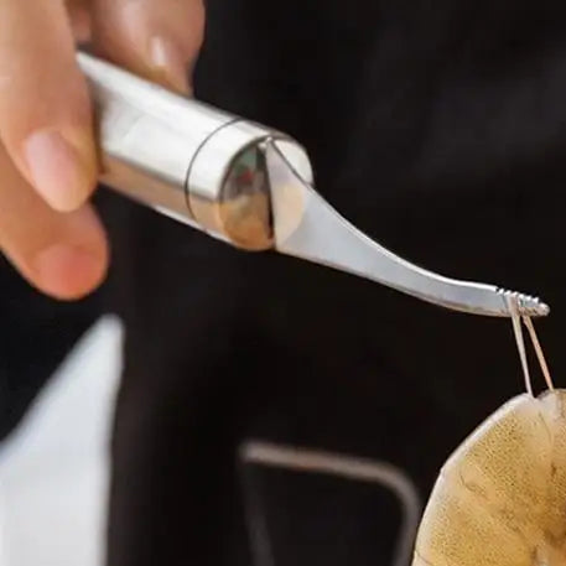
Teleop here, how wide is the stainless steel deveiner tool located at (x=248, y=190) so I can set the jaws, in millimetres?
16 mm
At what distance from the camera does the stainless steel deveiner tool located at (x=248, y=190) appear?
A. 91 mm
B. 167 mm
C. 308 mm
C
